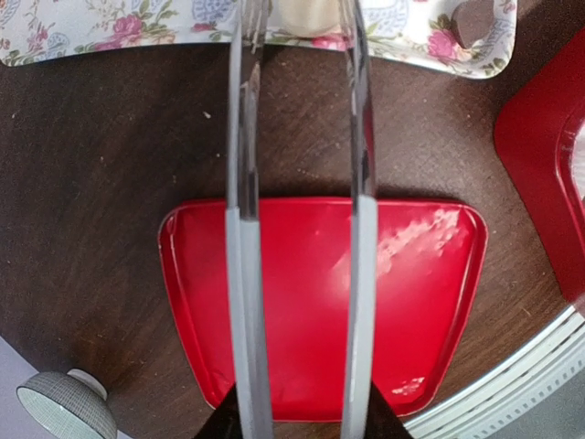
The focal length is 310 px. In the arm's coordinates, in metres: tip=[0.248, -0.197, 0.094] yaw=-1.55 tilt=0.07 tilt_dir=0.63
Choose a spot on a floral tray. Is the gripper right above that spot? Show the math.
Floral tray: at (409, 31)
Where the gripper would land: (310, 266)
Error right in the image ≈ 0.048 m
Error up in the image ≈ 0.127 m
Image right, in the arm's axes = (cos(yaw), sin(yaw)) = (cos(-1.55), sin(-1.55)) = (0.021, -1.000)
Image up, in the arm's axes = (-sin(yaw), cos(yaw)) = (1.000, 0.021)
Move = error right × image right + error up × image up = 0.048 × (0.021, -1.000) + 0.127 × (1.000, 0.021) = (0.128, -0.045) m
New position = tip + move = (0.248, -0.197) + (0.128, -0.045) = (0.376, -0.242) m
Distance to move = √(0.128² + (-0.045)²) = 0.136 m
Lined up (within 0.02 m)? 0.136 ≥ 0.02, so no
